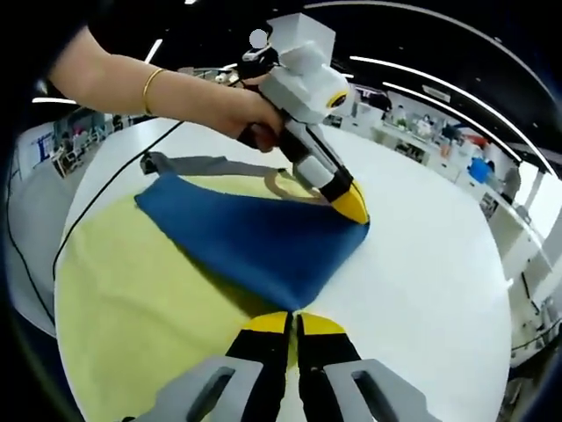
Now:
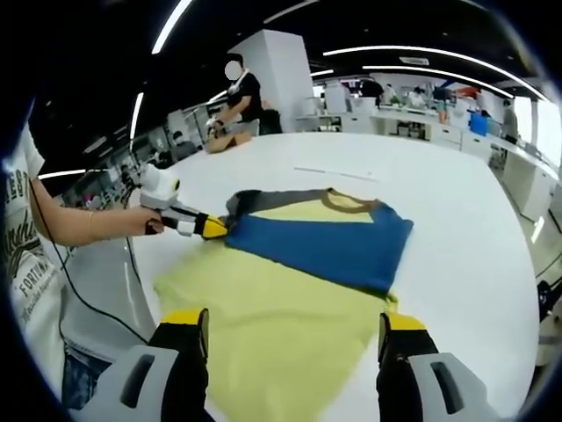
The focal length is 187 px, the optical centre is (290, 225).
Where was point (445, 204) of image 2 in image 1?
[430, 232]
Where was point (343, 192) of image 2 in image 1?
hidden
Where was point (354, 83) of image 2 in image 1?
[368, 94]
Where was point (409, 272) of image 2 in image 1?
[353, 315]
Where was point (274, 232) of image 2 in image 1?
[192, 201]
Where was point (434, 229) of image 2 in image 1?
[409, 259]
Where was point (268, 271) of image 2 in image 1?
[158, 248]
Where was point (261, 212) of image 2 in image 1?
[196, 175]
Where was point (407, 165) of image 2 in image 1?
[394, 176]
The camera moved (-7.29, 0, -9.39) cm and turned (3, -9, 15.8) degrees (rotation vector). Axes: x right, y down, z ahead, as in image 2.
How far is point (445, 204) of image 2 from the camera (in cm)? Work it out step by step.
Match in image 1: (430, 232)
Lens distortion: too large to triangulate
Depth ≈ 32.3 cm
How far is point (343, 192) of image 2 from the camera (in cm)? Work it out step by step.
Match in image 1: hidden, so can't triangulate
Depth ≈ 43.8 cm
